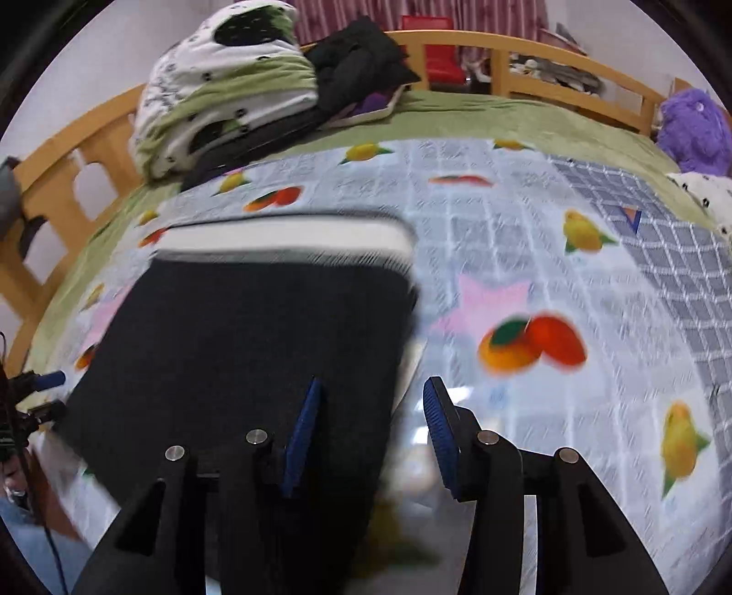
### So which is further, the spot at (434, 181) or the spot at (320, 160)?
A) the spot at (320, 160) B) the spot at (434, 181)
A)

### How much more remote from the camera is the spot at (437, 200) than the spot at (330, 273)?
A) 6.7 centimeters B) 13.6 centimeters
B)

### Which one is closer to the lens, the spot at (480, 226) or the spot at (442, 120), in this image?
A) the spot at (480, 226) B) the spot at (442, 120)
A)

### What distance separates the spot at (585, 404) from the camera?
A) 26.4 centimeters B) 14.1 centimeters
B)

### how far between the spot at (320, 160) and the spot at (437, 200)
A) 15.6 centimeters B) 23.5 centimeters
B)

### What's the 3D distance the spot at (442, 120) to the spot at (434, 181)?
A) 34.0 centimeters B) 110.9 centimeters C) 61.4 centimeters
A)

